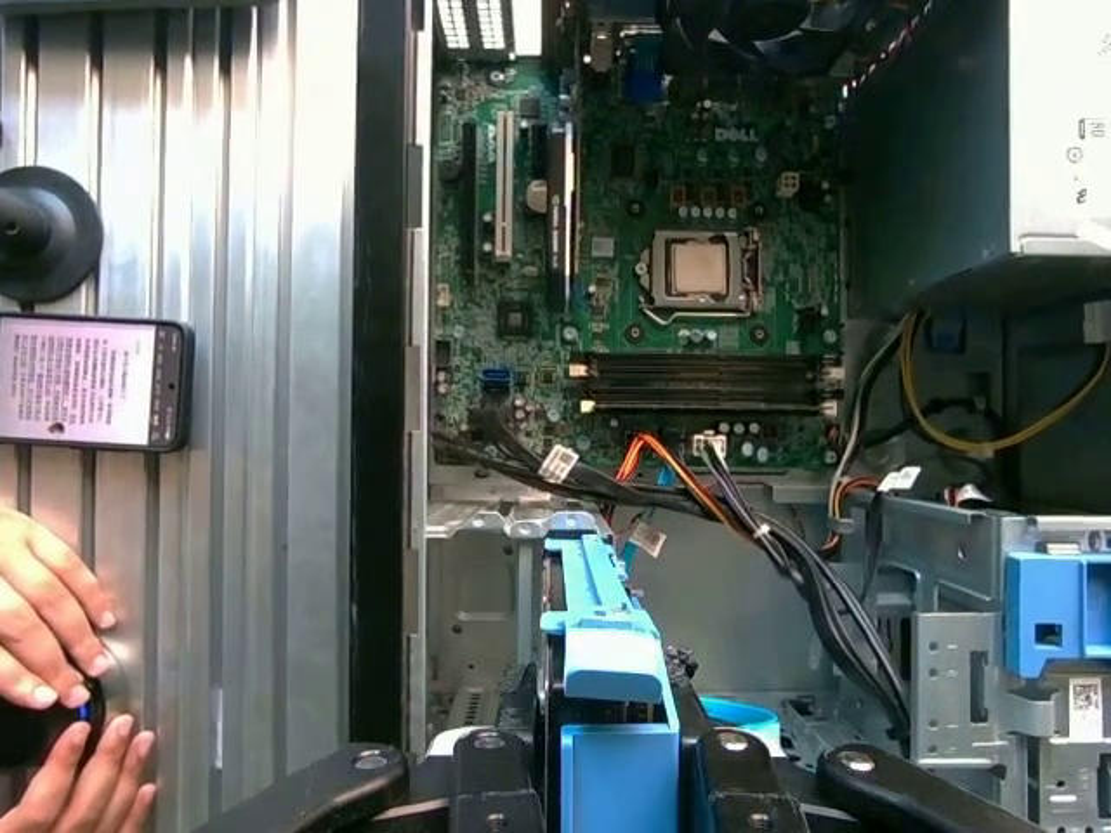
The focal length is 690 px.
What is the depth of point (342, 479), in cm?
42.1
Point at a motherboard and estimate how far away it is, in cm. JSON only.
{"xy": [637, 229], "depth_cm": 41.0}
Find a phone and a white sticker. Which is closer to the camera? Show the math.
Phone: pixel (87, 380), depth ≈ 40.8 cm
White sticker: pixel (561, 459), depth ≈ 33.7 cm
Comparison: 33.7 < 40.8
Closer: white sticker
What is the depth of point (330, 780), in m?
0.100
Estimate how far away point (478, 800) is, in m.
0.095
